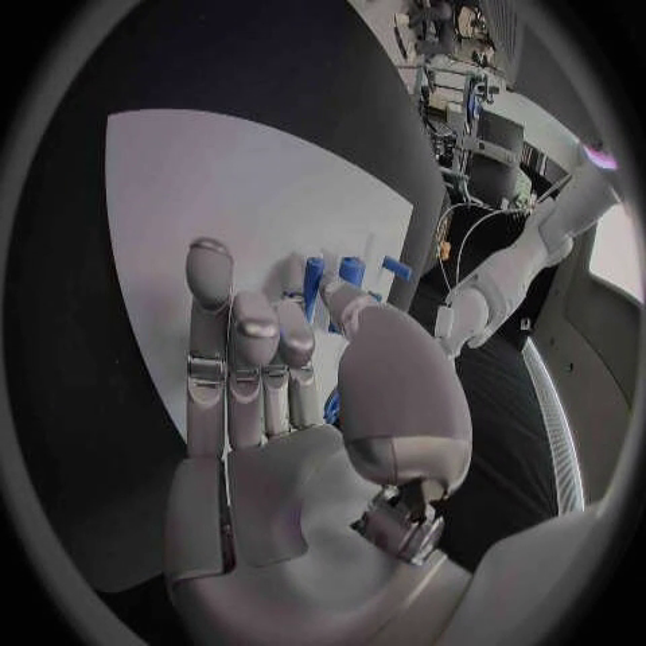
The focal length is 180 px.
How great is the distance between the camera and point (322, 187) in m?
0.13

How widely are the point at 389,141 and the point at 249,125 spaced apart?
0.18 metres

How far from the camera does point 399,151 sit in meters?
0.19

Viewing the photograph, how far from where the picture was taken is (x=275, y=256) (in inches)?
4.82

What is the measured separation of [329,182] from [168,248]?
4.64 inches

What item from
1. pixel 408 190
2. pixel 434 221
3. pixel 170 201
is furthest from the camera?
pixel 434 221

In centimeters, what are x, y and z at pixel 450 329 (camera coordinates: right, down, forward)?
(25.0, 0.9, 28.9)

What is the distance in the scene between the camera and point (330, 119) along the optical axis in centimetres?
10.4

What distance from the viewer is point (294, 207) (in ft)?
0.38

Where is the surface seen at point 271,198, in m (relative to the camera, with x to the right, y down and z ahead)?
(-0.029, -0.062, 0.101)

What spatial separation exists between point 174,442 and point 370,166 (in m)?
0.28

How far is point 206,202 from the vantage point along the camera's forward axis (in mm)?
75

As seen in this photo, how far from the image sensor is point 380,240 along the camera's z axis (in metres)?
0.23

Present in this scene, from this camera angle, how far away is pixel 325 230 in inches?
5.82

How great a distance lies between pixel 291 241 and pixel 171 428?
148mm

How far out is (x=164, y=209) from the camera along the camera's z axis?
60 millimetres

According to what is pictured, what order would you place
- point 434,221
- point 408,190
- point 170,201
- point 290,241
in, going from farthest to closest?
point 434,221 > point 408,190 > point 290,241 > point 170,201

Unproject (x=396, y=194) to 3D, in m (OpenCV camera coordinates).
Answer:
(0.112, -0.146, 0.219)

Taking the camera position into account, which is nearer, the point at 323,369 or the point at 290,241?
the point at 290,241

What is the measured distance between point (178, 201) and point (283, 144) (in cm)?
6.6

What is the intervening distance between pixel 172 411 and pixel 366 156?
24.4cm

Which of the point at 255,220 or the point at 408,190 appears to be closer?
the point at 255,220

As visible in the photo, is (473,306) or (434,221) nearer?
(473,306)
